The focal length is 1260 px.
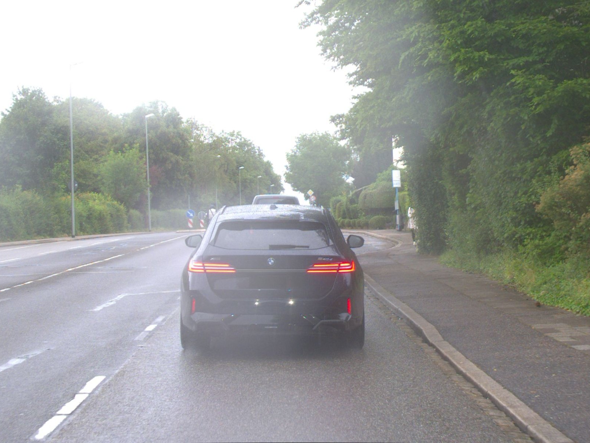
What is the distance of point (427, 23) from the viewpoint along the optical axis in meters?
23.8

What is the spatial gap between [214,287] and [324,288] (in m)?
1.03

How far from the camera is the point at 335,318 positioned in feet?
38.9

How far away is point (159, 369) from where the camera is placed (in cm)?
1173

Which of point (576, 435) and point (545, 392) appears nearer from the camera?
point (576, 435)

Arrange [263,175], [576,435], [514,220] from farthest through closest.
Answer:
[514,220] → [263,175] → [576,435]

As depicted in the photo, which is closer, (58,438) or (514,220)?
(58,438)

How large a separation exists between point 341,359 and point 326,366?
0.70ft

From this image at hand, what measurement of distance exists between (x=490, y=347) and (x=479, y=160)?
14.1 meters

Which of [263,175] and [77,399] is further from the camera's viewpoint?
[263,175]

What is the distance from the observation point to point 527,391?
998cm

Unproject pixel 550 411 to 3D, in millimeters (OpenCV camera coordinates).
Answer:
(1850, 1364, 9159)

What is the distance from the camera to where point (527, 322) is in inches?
589

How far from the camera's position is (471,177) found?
1060 inches

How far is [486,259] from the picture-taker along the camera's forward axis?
80.1ft

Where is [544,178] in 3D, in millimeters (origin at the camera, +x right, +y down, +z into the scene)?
(3909, -669, 19832)

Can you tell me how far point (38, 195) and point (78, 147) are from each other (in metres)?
6.05

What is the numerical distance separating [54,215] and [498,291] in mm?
54866

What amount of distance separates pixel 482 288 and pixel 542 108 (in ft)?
12.1

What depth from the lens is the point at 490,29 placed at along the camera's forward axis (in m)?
19.3

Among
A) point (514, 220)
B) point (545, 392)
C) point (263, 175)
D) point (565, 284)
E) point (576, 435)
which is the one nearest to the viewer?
point (576, 435)

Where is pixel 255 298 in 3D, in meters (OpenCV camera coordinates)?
(-0.37, 0.71, 11.77)

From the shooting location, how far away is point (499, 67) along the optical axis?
63.1 feet
